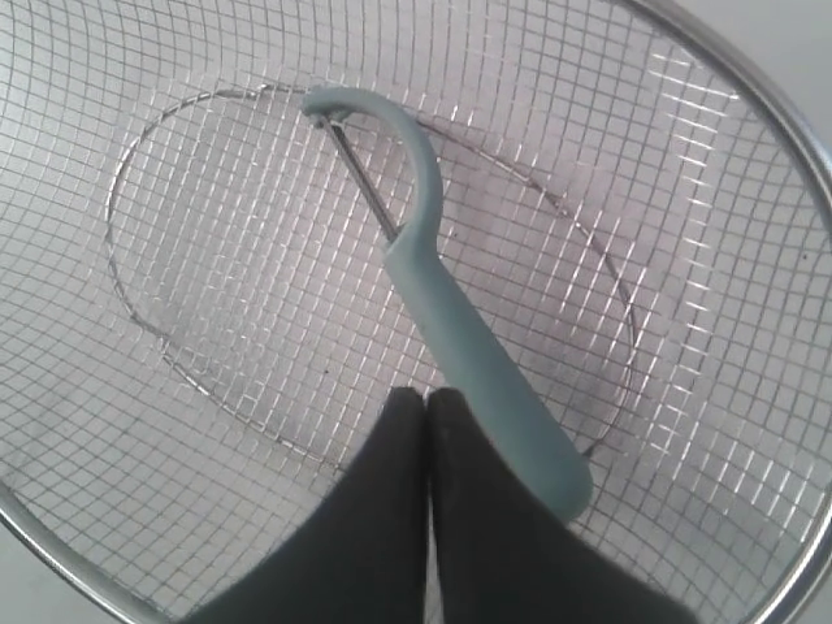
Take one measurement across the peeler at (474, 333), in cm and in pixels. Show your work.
Physical span ~ 15.5 cm
Opposite edges: (345, 87), (572, 518)
Span in the image = sqrt((572 - 345)**2 + (518 - 87)**2) = 487 px
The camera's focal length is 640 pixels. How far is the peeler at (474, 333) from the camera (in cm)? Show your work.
Depth = focal length * physical span / span in the image = 640 * 15.5 / 487 = 20.4 cm
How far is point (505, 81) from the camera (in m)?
0.212
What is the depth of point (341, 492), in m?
0.083
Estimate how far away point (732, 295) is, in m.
0.194
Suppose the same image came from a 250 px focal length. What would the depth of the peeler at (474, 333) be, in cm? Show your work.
Depth = focal length * physical span / span in the image = 250 * 15.5 / 487 = 8.0 cm
